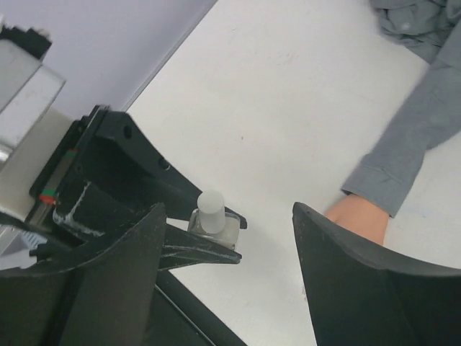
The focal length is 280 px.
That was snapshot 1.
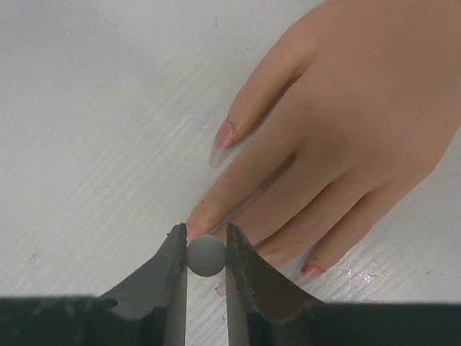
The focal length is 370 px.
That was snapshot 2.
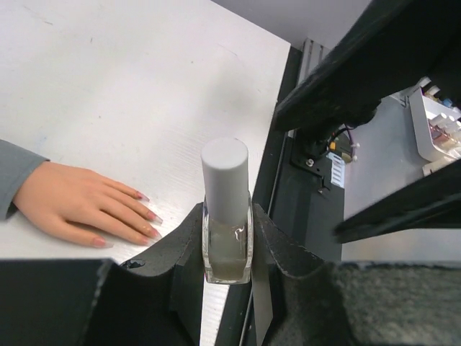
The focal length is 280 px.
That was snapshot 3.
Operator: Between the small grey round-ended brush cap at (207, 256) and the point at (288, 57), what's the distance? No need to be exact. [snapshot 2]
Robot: approximately 9 centimeters
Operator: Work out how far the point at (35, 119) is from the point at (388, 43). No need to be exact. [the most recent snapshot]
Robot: approximately 43 centimeters
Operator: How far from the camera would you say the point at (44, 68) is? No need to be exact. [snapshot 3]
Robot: approximately 42 centimeters
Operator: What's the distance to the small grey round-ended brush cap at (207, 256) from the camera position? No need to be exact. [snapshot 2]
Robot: approximately 13 centimeters
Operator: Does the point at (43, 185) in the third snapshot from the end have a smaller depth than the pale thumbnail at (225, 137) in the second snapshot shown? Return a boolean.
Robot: true
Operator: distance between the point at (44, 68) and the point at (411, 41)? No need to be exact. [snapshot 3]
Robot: approximately 49 centimeters
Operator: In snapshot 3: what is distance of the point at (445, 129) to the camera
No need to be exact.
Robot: approximately 65 centimeters
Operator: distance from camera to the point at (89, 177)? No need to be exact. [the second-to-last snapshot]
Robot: approximately 20 centimeters
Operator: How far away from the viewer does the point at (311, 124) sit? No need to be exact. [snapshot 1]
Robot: approximately 50 centimeters
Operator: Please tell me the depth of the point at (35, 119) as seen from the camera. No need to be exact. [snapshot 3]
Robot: approximately 38 centimeters
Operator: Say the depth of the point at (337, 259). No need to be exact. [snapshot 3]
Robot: approximately 45 centimeters
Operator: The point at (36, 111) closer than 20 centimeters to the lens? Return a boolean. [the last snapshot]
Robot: false
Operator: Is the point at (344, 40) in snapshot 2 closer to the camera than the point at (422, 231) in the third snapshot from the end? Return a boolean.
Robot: true
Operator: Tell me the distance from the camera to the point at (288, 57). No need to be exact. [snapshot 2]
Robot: approximately 16 centimeters
